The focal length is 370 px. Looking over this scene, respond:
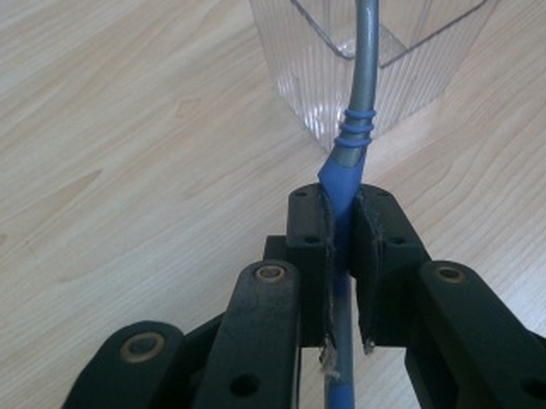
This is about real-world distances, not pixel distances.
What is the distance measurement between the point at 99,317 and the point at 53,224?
2.83 inches

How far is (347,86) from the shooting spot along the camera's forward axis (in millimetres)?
163

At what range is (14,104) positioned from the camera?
286 mm

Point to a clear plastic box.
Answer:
(326, 86)

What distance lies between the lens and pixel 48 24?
0.309m

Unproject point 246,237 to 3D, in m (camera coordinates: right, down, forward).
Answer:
(-0.016, 0.021, 0.233)

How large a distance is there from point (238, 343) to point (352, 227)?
0.179ft

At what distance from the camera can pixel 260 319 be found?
0.062 m

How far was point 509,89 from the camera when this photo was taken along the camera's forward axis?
245mm

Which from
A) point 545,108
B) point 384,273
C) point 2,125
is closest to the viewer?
point 384,273

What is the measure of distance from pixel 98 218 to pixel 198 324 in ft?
0.320

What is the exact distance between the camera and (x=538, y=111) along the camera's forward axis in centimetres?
23.7

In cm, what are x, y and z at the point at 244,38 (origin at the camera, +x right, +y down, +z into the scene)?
(-2.1, -12.7, 28.4)

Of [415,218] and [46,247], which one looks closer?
[415,218]

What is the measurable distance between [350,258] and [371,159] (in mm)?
153

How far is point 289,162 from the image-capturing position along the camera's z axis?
0.246m

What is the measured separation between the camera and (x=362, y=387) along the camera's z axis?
0.198 meters

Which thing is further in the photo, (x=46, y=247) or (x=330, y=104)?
(x=46, y=247)
